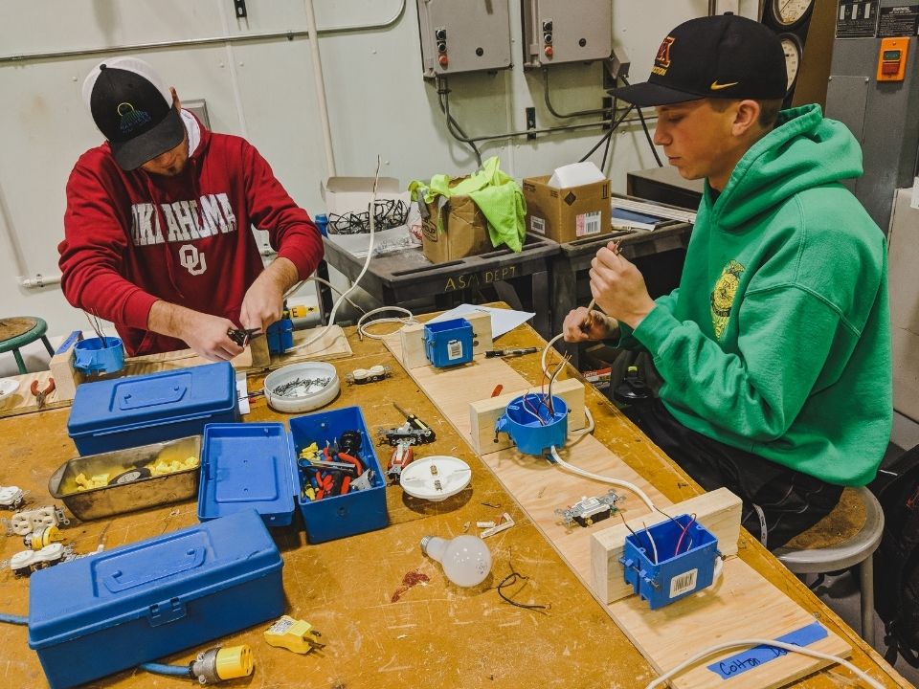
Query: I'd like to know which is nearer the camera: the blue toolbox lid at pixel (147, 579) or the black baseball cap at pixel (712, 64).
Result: blue toolbox lid
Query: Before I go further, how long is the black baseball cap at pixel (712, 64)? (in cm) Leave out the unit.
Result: 29
